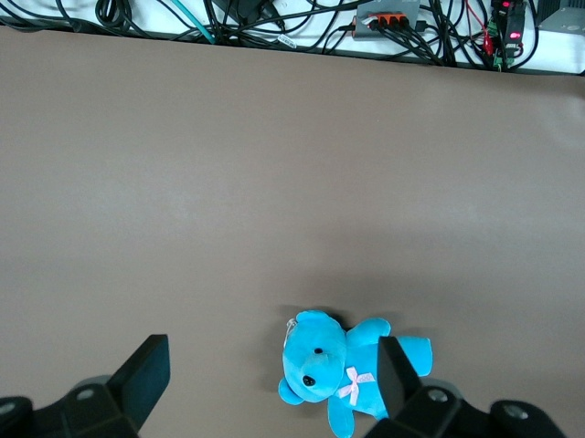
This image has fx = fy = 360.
Query: The point at x=480, y=222 — depth?
(A) 93.4 inches (B) 45.6 inches (C) 22.3 inches (D) 191.3 inches
Result: (C) 22.3 inches
Query: is the camera less than 30 inches away from the point at x=200, y=380
(A) Yes (B) No
Result: (A) Yes
Query: What's the distance to the point at x=522, y=238 from the camera position?
(A) 14.3 inches (B) 22.4 inches
Result: (B) 22.4 inches
Query: From where this photo was taken, how far away is the point at x=268, y=277?
(A) 22.1 inches (B) 10.2 inches
Result: (A) 22.1 inches
Query: camera to the point at x=203, y=354 distance pls
(A) 41.7 inches (B) 147.0 inches (C) 78.3 inches (D) 22.2 inches
Result: (D) 22.2 inches
Query: please estimate depth for the point at x=468, y=77
(A) 22.4 inches (B) 37.9 inches
Result: (A) 22.4 inches
Query: Estimate how far from the lens the point at x=413, y=89 is.
(A) 10.2 inches (B) 4.7 inches (C) 22.3 inches
Result: (C) 22.3 inches
